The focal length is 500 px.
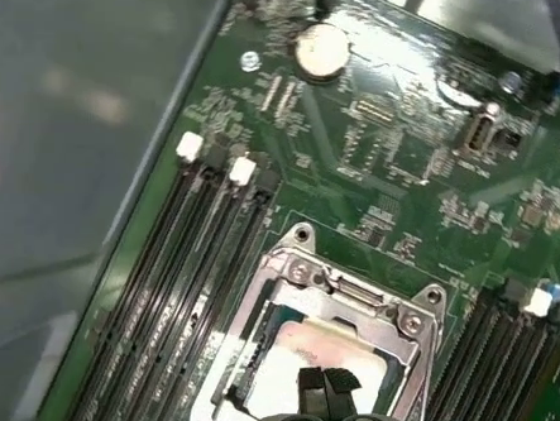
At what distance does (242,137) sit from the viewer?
0.635 ft

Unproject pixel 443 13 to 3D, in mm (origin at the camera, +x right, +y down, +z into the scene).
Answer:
(68, -82, 204)

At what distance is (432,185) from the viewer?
0.192 metres

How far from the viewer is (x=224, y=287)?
0.193 metres

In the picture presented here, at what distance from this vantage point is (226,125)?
0.194 m

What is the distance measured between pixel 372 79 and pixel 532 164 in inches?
2.78

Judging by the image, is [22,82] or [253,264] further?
[253,264]

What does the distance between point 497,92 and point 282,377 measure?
5.34 inches

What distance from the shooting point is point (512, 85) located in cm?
18.9

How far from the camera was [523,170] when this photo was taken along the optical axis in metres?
0.190

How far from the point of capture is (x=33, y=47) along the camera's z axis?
0.097 m

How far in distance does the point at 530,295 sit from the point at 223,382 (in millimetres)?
117

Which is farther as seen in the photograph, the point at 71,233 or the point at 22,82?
the point at 71,233

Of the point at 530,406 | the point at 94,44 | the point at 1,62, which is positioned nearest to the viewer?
the point at 1,62

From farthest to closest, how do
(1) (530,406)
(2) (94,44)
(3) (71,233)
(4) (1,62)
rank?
(1) (530,406) → (3) (71,233) → (2) (94,44) → (4) (1,62)

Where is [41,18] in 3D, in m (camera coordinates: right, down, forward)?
(-0.045, -0.037, 0.095)

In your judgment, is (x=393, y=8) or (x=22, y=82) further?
(x=393, y=8)

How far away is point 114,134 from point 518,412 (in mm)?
175

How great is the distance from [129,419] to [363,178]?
5.06 inches

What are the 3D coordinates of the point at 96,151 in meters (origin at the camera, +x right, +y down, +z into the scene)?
(-0.053, -0.017, 0.146)

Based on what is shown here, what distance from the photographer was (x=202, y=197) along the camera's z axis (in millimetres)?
190

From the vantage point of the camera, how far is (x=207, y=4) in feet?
0.584

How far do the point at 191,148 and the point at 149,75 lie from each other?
0.098 feet
